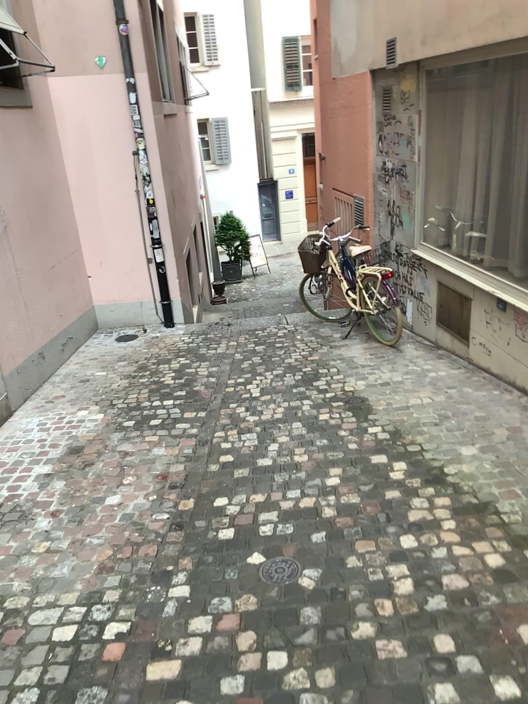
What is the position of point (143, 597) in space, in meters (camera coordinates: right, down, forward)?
(-0.50, 1.06, 2.45)

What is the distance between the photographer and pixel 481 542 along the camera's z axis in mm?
2543

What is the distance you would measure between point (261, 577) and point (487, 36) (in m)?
3.67

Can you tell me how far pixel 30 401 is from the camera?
4992 millimetres

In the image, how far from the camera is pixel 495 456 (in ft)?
10.7

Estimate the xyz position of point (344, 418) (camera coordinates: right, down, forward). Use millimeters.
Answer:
(562, 512, 4055)

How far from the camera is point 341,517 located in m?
2.86

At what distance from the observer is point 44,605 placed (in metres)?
2.45

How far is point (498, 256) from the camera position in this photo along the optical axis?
454 centimetres

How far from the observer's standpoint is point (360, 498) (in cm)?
302

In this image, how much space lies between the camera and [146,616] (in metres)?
2.34

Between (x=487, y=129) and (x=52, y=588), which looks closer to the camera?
(x=52, y=588)

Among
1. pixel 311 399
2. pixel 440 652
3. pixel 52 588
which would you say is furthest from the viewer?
pixel 311 399

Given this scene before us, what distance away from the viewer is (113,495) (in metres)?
3.33

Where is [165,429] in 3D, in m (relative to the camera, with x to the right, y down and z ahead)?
(-0.70, 0.61, 4.17)

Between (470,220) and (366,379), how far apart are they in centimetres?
160

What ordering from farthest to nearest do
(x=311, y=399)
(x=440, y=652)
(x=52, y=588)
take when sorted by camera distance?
(x=311, y=399) → (x=52, y=588) → (x=440, y=652)

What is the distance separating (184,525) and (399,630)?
4.06 feet

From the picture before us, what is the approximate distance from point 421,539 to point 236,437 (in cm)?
162

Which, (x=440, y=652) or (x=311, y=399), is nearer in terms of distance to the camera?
(x=440, y=652)

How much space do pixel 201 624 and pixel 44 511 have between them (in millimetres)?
1367

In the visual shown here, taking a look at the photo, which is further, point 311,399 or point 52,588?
point 311,399

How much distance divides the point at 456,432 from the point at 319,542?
4.53 ft
